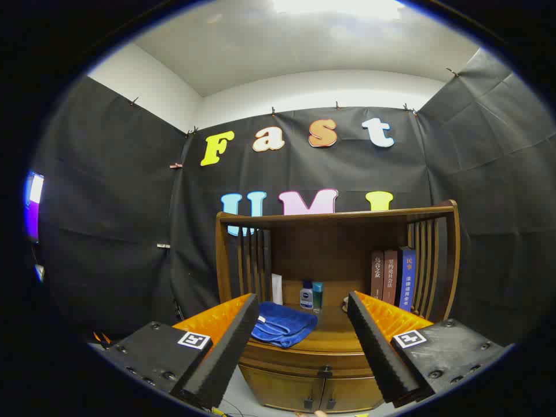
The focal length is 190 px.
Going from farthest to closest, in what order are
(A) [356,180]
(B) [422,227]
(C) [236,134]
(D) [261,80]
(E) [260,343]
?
(D) [261,80], (C) [236,134], (A) [356,180], (B) [422,227], (E) [260,343]

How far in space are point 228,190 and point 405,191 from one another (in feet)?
3.705

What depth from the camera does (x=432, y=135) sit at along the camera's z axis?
0.867 m

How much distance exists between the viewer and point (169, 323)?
40.62 inches

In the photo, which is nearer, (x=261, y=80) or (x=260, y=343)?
(x=260, y=343)

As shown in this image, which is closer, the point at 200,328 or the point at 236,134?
the point at 200,328

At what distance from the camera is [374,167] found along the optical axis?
1.026 metres

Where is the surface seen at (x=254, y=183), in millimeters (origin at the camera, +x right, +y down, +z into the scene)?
(-156, -189, 1228)

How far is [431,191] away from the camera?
86.5 centimetres

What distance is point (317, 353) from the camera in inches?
11.92

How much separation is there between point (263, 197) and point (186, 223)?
0.618 m

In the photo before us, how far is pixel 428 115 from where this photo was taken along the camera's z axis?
88.6cm

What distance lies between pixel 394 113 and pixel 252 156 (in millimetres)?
1168

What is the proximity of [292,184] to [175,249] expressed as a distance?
970 mm

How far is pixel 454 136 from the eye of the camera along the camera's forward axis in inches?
26.17

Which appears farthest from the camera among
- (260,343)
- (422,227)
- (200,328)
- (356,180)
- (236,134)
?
(236,134)

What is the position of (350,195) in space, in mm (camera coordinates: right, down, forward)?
(409, -88, 1017)

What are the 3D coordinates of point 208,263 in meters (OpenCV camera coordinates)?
(-0.479, 0.417, 1.174)

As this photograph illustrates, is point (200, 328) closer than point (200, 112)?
Yes

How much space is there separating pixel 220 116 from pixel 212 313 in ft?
6.983

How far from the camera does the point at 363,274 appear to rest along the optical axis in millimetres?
611

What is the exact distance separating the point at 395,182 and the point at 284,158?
734 millimetres

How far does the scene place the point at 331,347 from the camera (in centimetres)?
32.3
